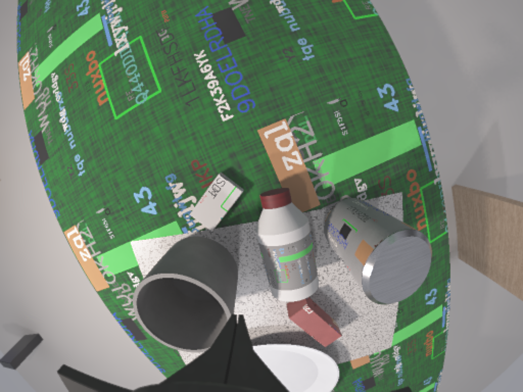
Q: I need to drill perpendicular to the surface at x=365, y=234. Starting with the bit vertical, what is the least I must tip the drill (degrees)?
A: around 90°
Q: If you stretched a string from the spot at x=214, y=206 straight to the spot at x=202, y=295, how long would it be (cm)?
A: around 12.4 cm
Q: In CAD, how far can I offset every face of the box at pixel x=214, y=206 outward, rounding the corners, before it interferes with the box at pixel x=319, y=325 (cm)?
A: around 13.8 cm
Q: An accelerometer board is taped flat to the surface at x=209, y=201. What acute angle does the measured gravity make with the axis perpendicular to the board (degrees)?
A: around 0°
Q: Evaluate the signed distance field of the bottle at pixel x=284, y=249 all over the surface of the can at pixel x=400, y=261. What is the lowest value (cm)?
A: around 1.9 cm
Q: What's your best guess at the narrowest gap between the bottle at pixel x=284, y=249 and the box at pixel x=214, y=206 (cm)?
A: around 2.0 cm
